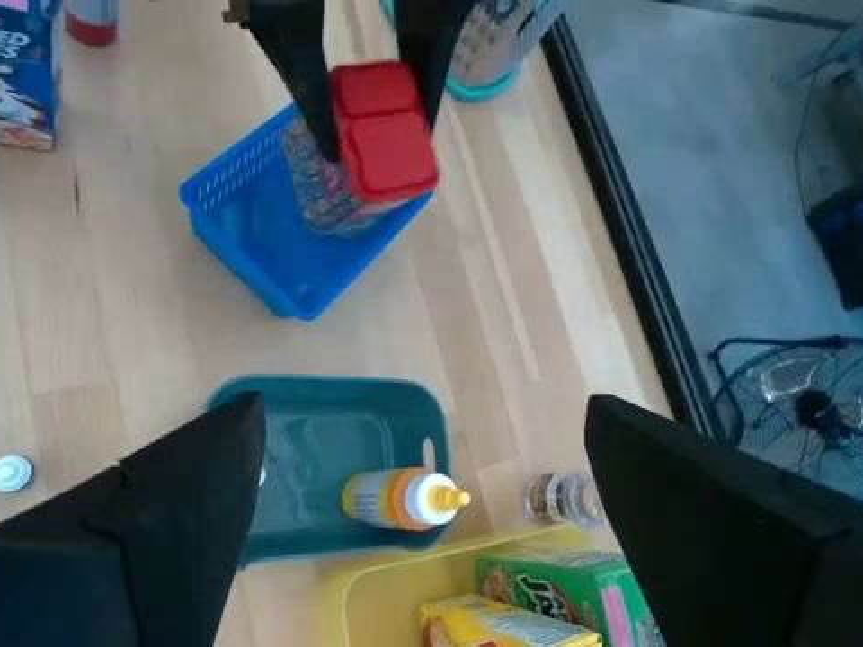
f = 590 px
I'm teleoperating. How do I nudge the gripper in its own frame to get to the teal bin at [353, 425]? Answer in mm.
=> 28 millimeters to the left, 156 millimeters down, 264 millimeters forward
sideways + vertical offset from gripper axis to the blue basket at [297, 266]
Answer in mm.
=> 69 millimeters to the left, 57 millimeters down
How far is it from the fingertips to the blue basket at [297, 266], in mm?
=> 330 millimeters
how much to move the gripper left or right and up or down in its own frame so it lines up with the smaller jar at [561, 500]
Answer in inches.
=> 4.9 inches to the right, 8.6 inches down
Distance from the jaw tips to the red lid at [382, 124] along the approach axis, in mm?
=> 196 millimeters
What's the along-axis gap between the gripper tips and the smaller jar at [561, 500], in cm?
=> 26.2 centimeters
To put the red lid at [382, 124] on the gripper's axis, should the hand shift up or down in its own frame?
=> up
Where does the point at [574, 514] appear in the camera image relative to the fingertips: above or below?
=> below
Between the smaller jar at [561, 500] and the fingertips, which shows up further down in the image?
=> the smaller jar at [561, 500]
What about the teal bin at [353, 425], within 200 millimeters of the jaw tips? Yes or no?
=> no
